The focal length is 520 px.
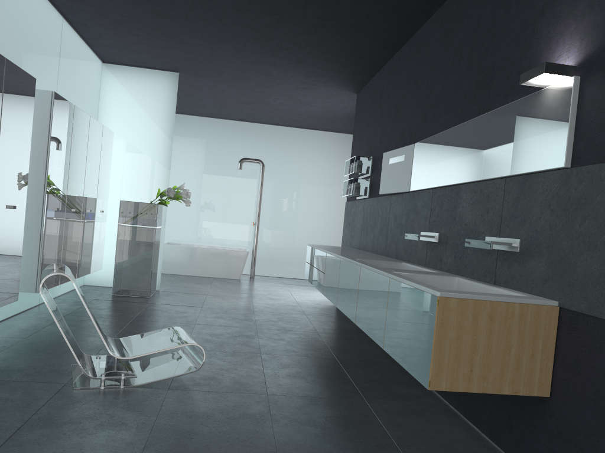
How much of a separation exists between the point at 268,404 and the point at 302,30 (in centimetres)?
461

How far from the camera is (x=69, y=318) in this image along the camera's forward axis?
6262 mm

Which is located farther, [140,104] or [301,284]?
[301,284]

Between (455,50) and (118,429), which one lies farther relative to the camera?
(455,50)

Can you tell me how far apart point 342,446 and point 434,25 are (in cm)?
442

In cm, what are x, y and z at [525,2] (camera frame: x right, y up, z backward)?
(159, 168, -374)

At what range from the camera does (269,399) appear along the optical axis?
410 centimetres

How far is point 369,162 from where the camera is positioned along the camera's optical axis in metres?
7.77

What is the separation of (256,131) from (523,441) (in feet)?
35.2

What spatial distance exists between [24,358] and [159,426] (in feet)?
6.21

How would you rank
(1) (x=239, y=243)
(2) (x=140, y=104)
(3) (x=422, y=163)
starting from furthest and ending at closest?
(1) (x=239, y=243) → (2) (x=140, y=104) → (3) (x=422, y=163)

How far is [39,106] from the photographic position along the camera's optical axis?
567cm

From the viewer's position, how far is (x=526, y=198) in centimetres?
346

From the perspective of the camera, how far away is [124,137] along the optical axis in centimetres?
888

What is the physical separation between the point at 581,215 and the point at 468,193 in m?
1.48

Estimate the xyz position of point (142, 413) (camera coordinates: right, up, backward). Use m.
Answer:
(-1.09, -1.20, -3.56)

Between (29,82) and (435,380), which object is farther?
(29,82)

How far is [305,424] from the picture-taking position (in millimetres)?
3639

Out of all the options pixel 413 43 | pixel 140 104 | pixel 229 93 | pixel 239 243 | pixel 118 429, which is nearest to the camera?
pixel 118 429

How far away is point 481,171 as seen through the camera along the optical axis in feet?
13.4

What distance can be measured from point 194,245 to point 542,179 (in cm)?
938

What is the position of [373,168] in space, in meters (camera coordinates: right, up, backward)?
(1.04, 1.02, -7.69)

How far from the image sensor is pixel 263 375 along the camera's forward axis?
4.71 m
